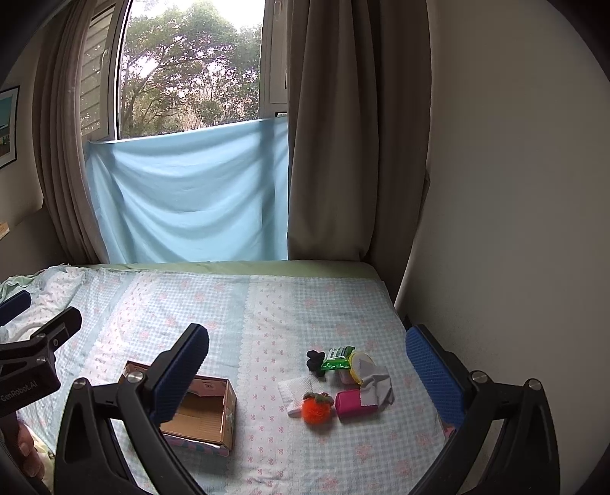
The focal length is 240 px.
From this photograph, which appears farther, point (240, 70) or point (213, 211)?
point (213, 211)

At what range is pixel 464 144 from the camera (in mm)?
562

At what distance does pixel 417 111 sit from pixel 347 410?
102.0 cm

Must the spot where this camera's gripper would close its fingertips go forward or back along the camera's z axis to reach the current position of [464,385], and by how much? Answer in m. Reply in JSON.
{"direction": "back", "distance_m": 0.067}

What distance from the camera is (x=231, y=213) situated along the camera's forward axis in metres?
1.16

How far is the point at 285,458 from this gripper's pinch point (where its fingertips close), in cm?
50.0

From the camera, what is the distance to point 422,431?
0.42 meters

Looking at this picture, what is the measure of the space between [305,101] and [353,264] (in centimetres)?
72.5

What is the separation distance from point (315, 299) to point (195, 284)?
1.644ft

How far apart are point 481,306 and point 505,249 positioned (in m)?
0.19

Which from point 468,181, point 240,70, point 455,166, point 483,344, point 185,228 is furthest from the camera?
point 185,228

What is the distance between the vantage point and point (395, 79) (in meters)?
0.64

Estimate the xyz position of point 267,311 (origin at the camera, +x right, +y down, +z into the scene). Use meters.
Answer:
(-0.135, 0.180, 0.801)

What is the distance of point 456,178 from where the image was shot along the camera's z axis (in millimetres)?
640

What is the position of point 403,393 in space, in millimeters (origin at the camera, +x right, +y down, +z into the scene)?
(269, 367, 531)

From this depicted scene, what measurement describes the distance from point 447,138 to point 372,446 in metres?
0.98

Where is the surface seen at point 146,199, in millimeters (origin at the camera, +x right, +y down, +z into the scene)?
(-887, -338, 1051)

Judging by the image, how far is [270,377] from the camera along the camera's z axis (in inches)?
23.32

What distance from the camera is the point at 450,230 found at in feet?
2.31

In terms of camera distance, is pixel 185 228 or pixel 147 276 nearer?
pixel 147 276

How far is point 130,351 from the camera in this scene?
1.928ft

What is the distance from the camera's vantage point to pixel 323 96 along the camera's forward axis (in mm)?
695

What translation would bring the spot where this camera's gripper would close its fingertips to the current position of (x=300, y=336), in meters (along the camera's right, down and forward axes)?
(-0.020, 0.204, 0.589)

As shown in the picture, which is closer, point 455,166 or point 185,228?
point 455,166

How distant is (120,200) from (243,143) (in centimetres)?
82.4

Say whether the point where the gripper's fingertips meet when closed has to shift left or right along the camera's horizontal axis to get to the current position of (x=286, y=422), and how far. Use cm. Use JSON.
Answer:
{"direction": "left", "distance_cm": 4.9}

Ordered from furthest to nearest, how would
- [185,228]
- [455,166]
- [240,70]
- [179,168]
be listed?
[185,228] > [179,168] > [240,70] > [455,166]
